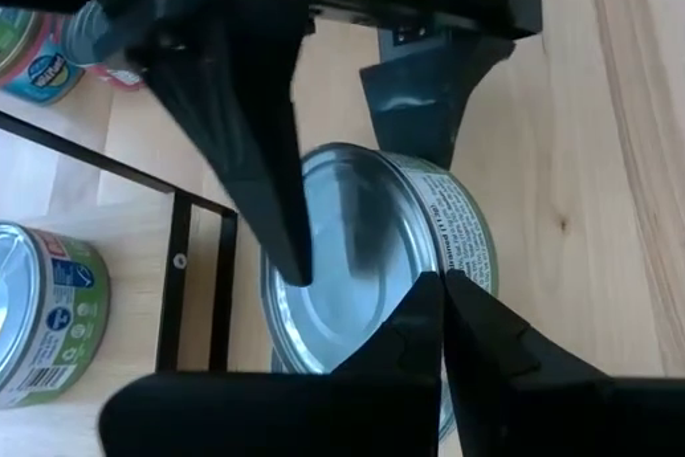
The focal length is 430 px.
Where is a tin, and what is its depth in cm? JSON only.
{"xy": [39, 272], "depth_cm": 18.2}
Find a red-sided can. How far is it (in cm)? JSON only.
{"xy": [82, 27], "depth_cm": 30.0}
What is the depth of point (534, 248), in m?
0.191
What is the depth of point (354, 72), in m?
0.251
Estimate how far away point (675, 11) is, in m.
0.200
